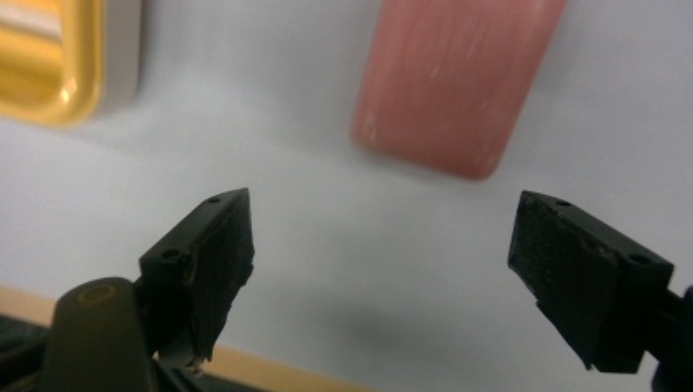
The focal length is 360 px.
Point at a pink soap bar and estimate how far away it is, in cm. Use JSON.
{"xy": [458, 49], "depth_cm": 10.7}
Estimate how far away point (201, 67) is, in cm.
14.5
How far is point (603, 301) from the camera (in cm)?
6.7
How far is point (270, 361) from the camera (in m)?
0.194
